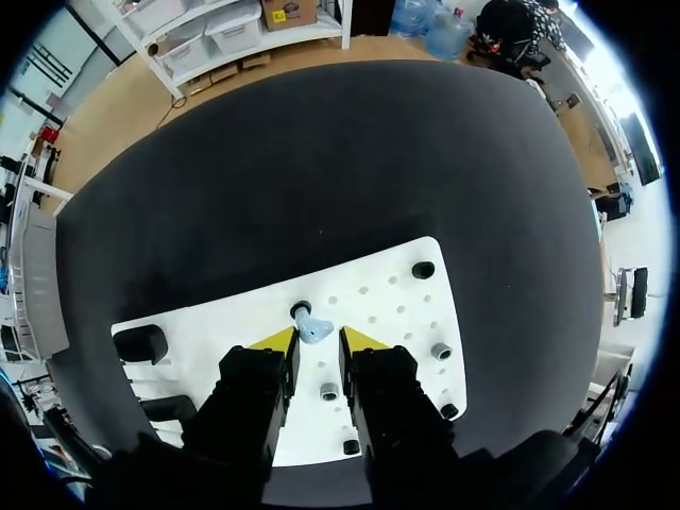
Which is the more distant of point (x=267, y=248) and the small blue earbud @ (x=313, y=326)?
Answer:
Point (x=267, y=248)
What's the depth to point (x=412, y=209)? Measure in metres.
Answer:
Approximately 0.149 m
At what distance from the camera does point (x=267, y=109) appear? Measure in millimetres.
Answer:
Approximately 160 mm
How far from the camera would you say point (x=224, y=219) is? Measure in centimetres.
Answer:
Approximately 15.1 cm
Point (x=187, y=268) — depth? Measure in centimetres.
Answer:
Approximately 14.7 cm
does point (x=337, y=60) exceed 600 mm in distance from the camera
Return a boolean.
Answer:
True
